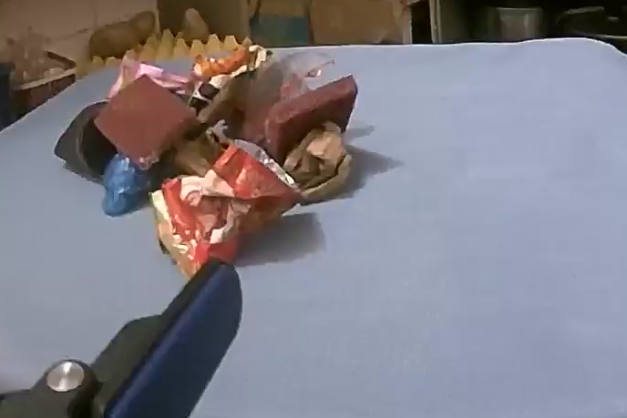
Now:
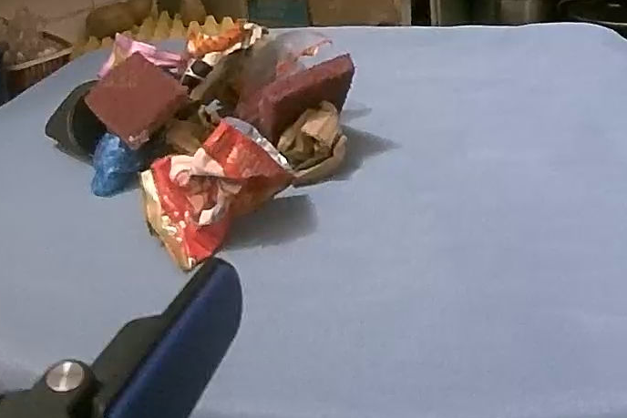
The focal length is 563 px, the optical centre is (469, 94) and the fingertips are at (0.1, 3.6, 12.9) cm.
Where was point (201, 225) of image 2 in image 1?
[212, 243]
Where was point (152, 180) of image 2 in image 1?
[163, 200]
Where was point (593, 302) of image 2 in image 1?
[591, 312]
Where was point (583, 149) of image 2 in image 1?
[582, 163]
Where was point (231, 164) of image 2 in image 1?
[240, 185]
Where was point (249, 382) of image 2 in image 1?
[261, 393]
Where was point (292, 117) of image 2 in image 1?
[297, 137]
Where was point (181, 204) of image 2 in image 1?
[192, 223]
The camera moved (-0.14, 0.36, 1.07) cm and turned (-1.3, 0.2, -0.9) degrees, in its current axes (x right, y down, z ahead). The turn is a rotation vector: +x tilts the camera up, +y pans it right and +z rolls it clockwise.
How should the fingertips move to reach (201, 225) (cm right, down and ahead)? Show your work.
Match in image 1: (212, 243)
Lens distortion: too large to triangulate
Depth ≈ 25.9 cm
Right of the camera ≈ -13.7 cm
Down from the camera ≈ 6.7 cm
Offset = (right, down, depth) − fingertips = (-13.7, 6.7, 25.9) − (0.1, 3.6, 12.9) = (-13.8, 3.1, 13.0) cm
Would the fingertips close on that exact spot? no
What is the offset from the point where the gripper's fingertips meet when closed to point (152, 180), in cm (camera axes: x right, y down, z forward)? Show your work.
Match in image 1: (163, 200)
Lens distortion: too large to triangulate
Depth ≈ 28.7 cm
Right of the camera ≈ -18.5 cm
Down from the camera ≈ 5.0 cm
Offset = (right, down, depth) − fingertips = (-18.5, 5.0, 28.7) − (0.1, 3.6, 12.9) = (-18.6, 1.4, 15.8) cm
Would the fingertips close on that exact spot? no
